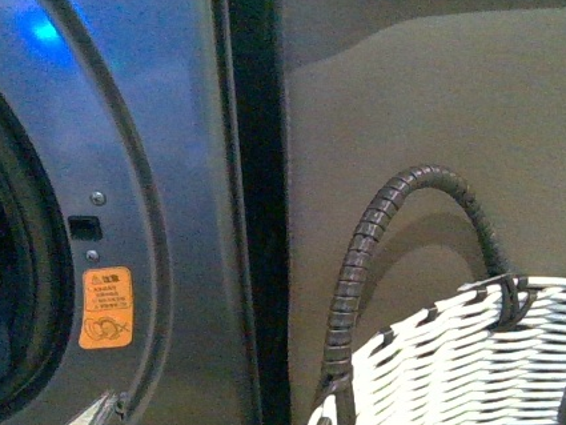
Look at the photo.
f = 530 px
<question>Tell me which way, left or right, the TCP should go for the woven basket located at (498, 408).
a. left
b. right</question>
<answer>b</answer>
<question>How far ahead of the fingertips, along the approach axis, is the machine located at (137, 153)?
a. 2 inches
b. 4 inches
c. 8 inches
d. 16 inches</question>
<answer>c</answer>
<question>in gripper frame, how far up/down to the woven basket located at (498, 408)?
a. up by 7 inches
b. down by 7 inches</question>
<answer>b</answer>
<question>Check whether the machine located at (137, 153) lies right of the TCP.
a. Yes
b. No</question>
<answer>b</answer>
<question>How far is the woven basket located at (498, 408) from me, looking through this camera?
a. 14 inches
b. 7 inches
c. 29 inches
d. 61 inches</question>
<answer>a</answer>
